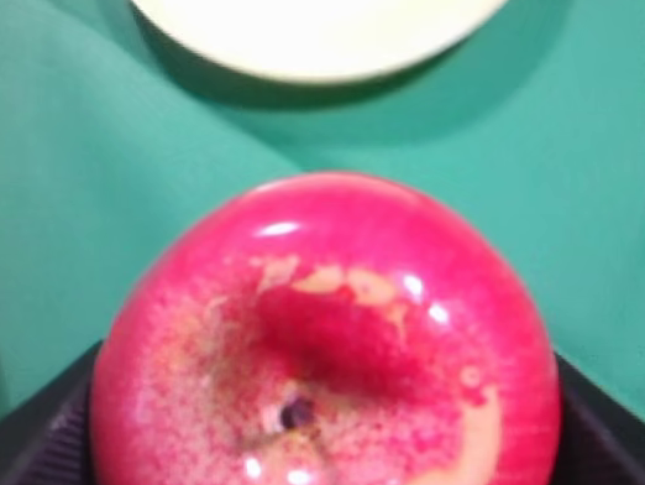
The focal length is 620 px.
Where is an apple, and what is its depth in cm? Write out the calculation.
Position in the image: (330, 356)
Edge pixels: (103, 347), (550, 347)
Apparent size = 550 - 103 = 447 px
Physical size ≈ 6.7 cm
Depth = focal length * physical size / apparent size = 620 * 6.7 / 447 = 9.3 cm
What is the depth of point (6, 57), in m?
0.248
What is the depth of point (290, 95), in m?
0.235
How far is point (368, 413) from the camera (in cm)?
8.4
